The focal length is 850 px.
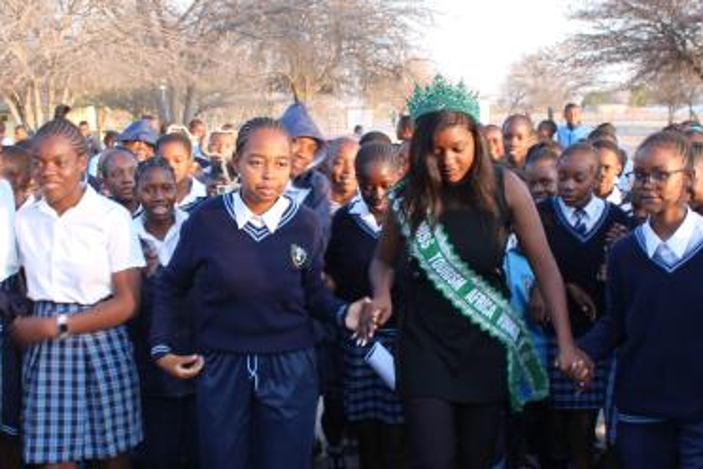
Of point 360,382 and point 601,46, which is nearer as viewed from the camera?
point 360,382

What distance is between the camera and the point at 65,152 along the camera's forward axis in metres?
3.19

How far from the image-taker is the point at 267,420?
307 centimetres

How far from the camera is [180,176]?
4.79 metres

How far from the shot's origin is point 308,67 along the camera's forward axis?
19.9 metres

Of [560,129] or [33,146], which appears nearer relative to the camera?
[33,146]

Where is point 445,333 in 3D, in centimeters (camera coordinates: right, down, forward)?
(34, 36, 308)

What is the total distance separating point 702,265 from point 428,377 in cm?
100

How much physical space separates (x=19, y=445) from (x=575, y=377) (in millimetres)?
2182

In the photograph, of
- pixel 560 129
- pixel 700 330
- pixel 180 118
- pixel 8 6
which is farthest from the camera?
pixel 180 118

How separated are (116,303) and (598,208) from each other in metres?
2.22

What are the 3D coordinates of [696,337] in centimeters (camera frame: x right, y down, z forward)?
(114, 34, 285)

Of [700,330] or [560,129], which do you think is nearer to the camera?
[700,330]

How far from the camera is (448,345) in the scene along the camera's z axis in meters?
3.07

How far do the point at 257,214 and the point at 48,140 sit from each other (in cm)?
85

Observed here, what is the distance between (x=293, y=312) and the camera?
311 cm

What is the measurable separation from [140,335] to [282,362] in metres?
1.08

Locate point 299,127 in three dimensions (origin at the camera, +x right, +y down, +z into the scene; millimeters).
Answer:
(-317, -648, 5171)

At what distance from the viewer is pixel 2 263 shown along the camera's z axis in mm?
3292

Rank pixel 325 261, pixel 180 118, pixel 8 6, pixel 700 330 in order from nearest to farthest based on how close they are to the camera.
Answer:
1. pixel 700 330
2. pixel 325 261
3. pixel 8 6
4. pixel 180 118

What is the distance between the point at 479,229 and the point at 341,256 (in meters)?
0.95

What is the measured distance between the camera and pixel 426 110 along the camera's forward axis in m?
3.16

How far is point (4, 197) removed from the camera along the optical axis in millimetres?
3487
